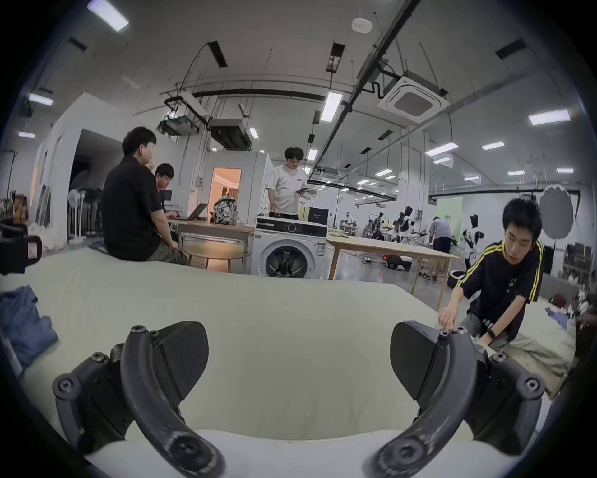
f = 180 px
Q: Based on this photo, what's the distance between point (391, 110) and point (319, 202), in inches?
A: Approximately 219.4 inches
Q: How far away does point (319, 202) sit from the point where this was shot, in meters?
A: Approximately 8.005 meters
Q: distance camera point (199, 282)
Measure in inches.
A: Approximately 27.3 inches
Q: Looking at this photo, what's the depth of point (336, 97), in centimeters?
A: Approximately 278.7 centimeters
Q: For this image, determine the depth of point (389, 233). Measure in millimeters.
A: Approximately 6077 millimeters
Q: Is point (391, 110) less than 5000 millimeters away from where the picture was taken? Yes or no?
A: Yes
